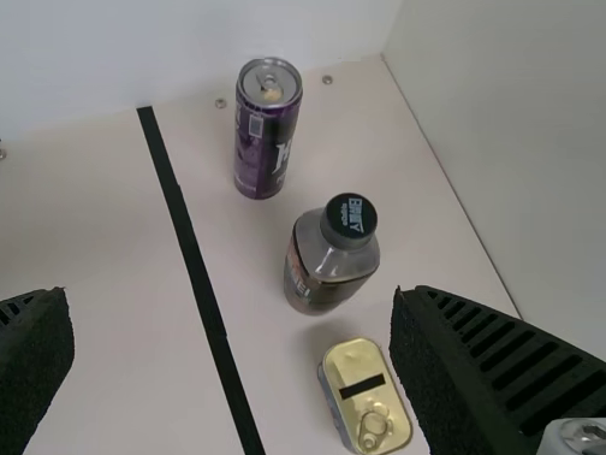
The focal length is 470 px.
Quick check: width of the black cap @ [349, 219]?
3.8 cm

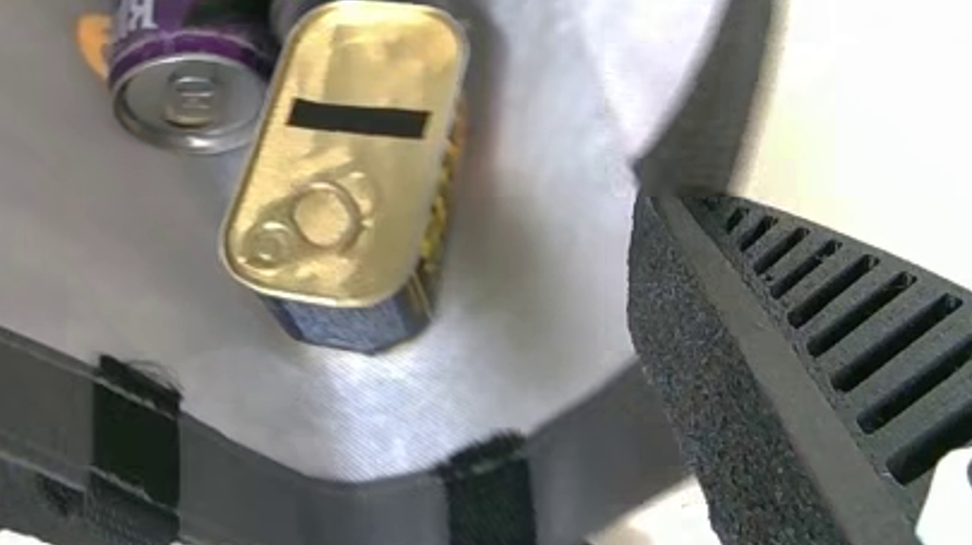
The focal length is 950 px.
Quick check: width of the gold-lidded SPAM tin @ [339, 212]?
5.7 cm

